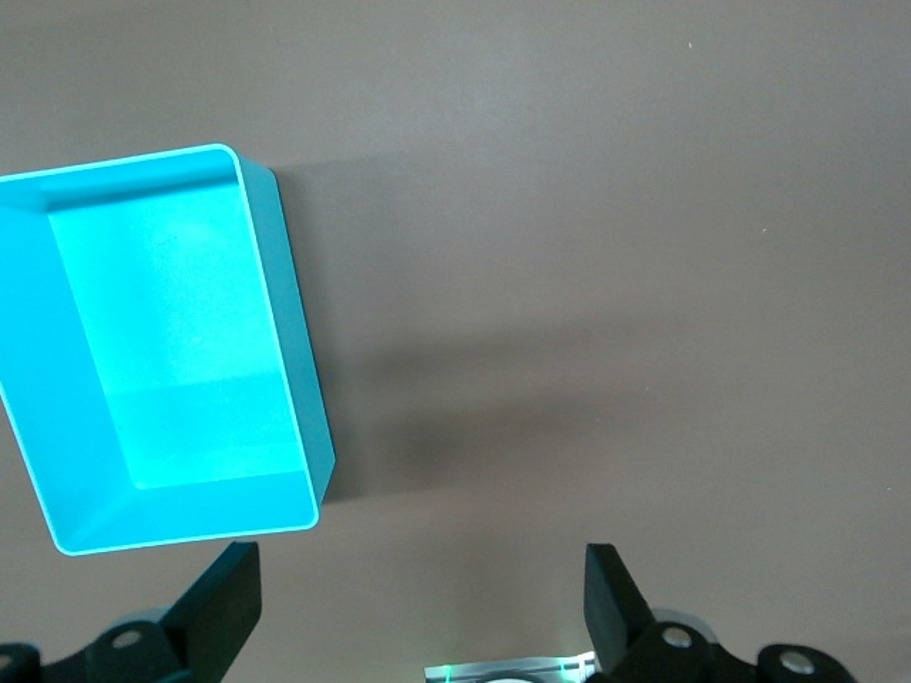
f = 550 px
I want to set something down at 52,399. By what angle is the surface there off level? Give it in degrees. 89 deg
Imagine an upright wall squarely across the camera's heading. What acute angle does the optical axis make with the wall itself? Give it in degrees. 13 deg
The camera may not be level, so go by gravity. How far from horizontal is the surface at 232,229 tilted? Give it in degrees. 1 deg
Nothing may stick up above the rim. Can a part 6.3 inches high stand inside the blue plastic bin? No
